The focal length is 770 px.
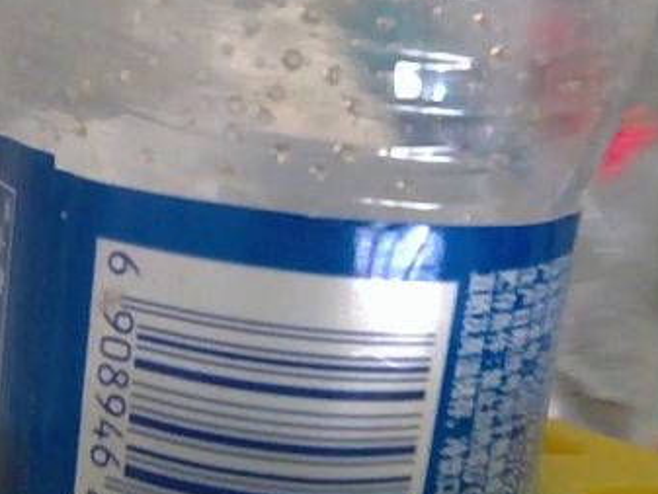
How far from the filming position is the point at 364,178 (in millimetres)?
56

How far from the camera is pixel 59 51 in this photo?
0.058 metres

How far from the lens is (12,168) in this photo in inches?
2.28

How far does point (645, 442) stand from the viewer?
26.8cm

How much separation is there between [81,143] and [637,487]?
0.059m

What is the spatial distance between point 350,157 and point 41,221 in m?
0.024

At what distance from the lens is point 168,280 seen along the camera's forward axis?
5.3 cm

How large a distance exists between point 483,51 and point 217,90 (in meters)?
0.021

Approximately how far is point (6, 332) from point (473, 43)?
0.143 feet

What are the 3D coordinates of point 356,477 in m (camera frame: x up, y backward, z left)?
(-0.016, -0.057, -0.002)

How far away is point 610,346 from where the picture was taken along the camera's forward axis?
0.968 ft

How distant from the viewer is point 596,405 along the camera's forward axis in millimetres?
286

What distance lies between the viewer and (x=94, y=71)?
0.057 m

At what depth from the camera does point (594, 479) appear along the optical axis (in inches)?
3.02

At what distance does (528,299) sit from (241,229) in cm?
2.4

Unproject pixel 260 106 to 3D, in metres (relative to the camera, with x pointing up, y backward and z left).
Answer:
(0.010, -0.055, 0.005)

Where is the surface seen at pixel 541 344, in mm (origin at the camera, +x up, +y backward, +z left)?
(-8, -66, -17)

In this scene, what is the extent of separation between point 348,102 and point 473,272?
0.015 meters
